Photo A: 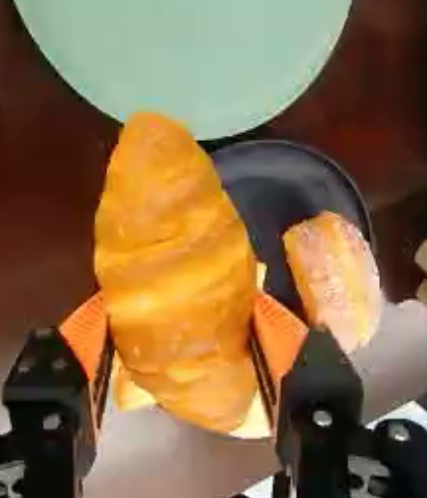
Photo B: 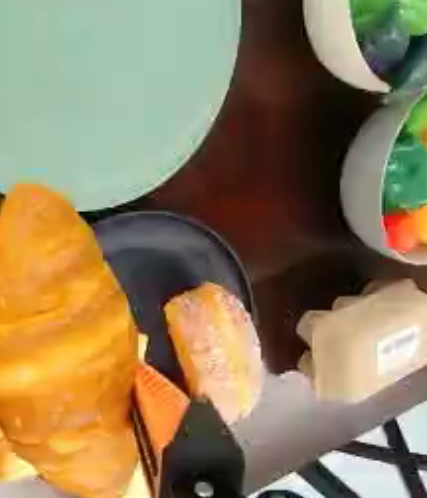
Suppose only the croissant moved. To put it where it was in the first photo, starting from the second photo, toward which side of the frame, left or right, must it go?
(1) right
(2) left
1
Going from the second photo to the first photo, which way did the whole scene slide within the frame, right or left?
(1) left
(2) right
2
